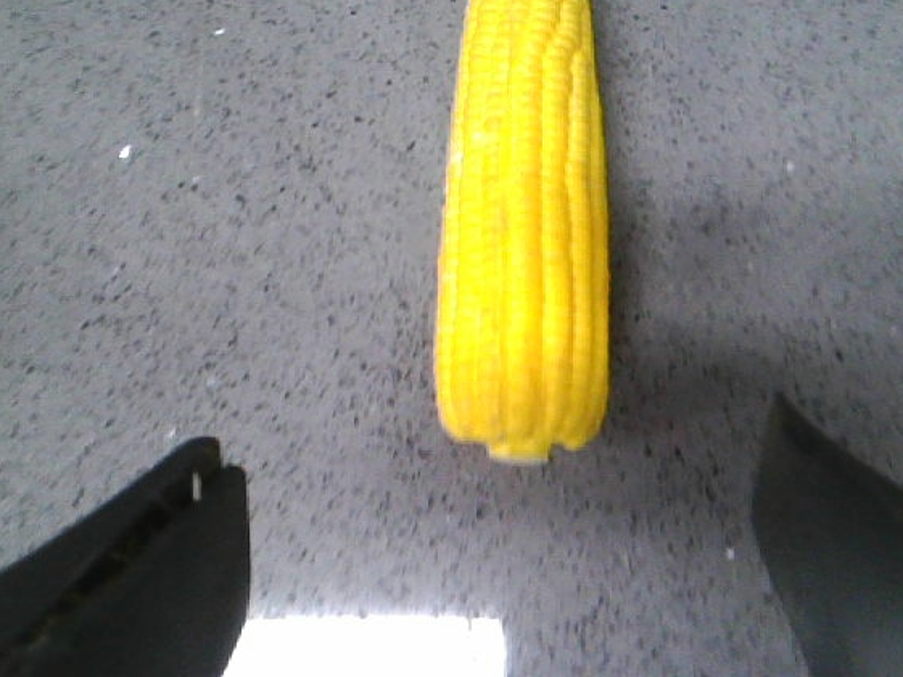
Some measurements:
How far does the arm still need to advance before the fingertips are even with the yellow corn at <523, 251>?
0.113 m.

